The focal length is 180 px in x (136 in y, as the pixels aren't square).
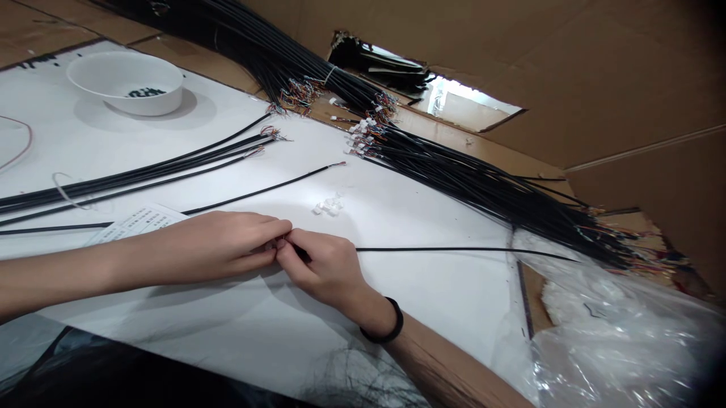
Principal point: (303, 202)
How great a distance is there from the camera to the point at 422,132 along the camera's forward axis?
15.00 inches

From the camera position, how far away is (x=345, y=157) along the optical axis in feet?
0.977

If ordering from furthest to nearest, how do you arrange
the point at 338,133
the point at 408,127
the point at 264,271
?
the point at 408,127, the point at 338,133, the point at 264,271

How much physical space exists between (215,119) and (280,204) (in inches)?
8.01

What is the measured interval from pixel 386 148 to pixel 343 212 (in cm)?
16.7

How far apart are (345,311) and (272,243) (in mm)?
108

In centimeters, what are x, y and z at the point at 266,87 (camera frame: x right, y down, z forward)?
(-6.3, -26.3, 30.8)

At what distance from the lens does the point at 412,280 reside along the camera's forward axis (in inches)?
9.15

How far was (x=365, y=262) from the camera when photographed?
0.230 meters

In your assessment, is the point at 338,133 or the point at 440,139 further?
the point at 440,139

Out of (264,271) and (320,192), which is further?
(320,192)

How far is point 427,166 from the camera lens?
305mm

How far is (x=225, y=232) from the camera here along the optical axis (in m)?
0.138

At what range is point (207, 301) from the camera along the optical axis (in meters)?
0.172

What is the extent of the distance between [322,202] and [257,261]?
135 millimetres

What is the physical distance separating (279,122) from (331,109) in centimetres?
11.6

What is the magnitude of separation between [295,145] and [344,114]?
0.473 ft

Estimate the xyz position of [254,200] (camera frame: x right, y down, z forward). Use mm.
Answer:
(-63, -5, 237)

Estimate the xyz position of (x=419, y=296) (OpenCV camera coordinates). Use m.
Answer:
(0.147, 0.155, 0.225)

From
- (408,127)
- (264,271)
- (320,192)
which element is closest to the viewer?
(264,271)

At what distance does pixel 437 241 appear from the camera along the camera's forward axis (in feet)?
0.878

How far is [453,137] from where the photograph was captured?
0.393 metres

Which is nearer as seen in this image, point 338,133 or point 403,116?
point 338,133
